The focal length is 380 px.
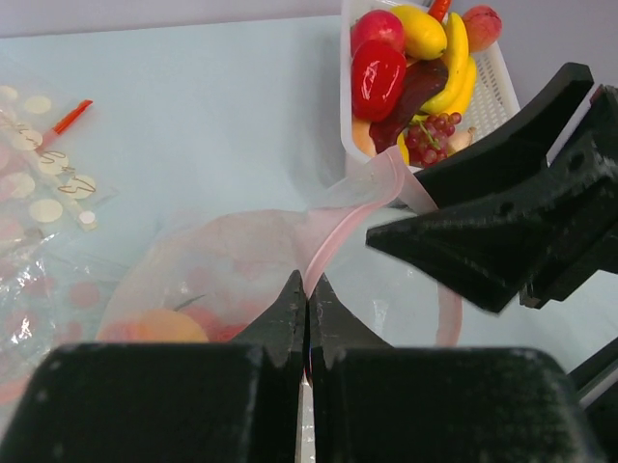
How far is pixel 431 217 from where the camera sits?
0.589 ft

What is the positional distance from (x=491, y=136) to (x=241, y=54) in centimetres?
48.4

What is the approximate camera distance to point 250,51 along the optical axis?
60.0 centimetres

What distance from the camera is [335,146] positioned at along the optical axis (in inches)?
21.69

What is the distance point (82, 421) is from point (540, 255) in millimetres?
177

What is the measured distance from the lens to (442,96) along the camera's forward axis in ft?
1.864

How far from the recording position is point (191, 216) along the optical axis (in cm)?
43.8

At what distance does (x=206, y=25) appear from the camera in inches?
23.59

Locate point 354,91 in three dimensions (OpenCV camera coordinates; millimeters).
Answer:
(55, -172, 476)

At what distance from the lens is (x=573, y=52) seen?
0.621m

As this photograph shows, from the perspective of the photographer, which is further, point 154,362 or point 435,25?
point 435,25

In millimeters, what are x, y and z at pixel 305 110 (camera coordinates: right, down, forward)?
(-8, -177, 572)

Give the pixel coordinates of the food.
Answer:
(159,326)

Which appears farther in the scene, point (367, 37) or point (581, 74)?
point (367, 37)

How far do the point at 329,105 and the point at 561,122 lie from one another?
43.2 centimetres

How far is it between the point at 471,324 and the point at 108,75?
0.571 meters

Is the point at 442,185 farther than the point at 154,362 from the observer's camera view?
Yes

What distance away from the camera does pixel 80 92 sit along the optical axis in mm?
479
